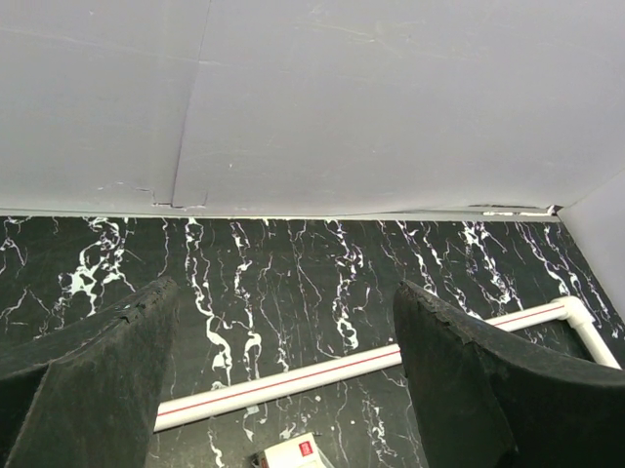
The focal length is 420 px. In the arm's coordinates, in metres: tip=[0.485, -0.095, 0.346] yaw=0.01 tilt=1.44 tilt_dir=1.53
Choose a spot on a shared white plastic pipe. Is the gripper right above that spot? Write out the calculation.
Shared white plastic pipe: at (185, 409)
Spot straight below the gripper: (182, 421)
Offset right in the image ≈ 0.001 m
Offset up in the image ≈ 0.010 m
Image right, in the arm's axes = (cos(yaw), sin(yaw)) = (cos(0.01), sin(0.01)) = (1.000, 0.010)
Image up, in the arm's axes = (-sin(yaw), cos(yaw)) = (-0.010, 1.000)
Move = offset right * image right + offset up * image up = 0.001 * (1.000, 0.010) + 0.010 * (-0.010, 1.000) = (0.001, 0.010) m
New position = tip + move = (0.485, -0.095) + (0.001, 0.010) = (0.486, -0.085) m
Length of the move = sqrt(0.001^2 + 0.010^2) = 0.010 m
Lined up (within 0.02 m)? 0.010 < 0.02, so yes
